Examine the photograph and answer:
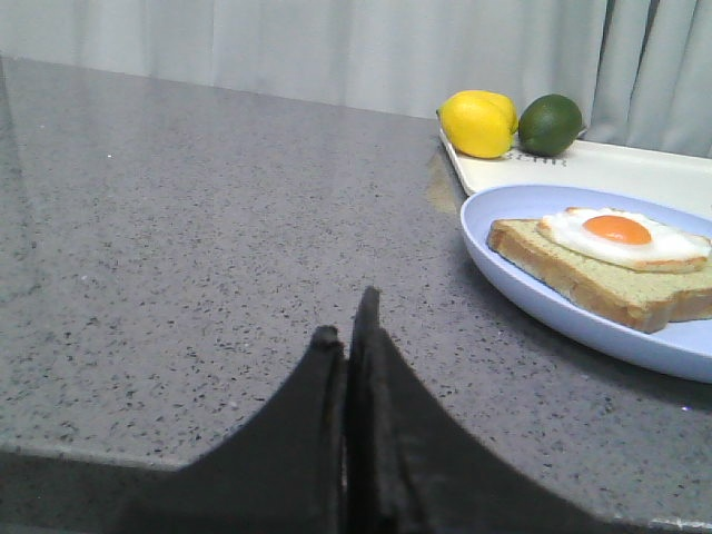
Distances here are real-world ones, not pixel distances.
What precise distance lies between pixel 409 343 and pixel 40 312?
0.172 m

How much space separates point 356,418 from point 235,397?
137 millimetres

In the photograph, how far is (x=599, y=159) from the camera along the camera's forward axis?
2.184 ft

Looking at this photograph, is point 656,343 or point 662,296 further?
point 662,296

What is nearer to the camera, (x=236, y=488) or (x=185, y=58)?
(x=236, y=488)

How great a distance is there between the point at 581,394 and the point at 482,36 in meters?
0.585

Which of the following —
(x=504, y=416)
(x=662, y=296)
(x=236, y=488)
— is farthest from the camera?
(x=662, y=296)

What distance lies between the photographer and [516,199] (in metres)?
0.421

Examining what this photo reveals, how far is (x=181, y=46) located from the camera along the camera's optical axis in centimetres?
73.8

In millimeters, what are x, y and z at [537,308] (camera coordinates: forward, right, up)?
(277, 92, -34)

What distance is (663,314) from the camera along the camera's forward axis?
295mm

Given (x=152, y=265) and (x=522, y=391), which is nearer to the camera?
(x=522, y=391)

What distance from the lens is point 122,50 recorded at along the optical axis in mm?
747

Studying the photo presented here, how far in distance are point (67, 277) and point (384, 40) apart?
0.568 metres

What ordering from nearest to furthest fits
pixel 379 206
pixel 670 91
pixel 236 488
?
1. pixel 236 488
2. pixel 379 206
3. pixel 670 91

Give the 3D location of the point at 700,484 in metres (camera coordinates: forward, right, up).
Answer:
(0.206, 0.129, -0.091)

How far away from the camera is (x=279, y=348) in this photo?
0.816ft

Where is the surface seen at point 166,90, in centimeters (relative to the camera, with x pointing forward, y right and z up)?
(70.2, -24.4, 19.4)

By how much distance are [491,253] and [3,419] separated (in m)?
0.280

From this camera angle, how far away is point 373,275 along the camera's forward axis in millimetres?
324

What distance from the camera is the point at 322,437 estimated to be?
71 millimetres

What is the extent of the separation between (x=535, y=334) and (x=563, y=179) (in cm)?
32.0

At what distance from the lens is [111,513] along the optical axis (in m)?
0.191
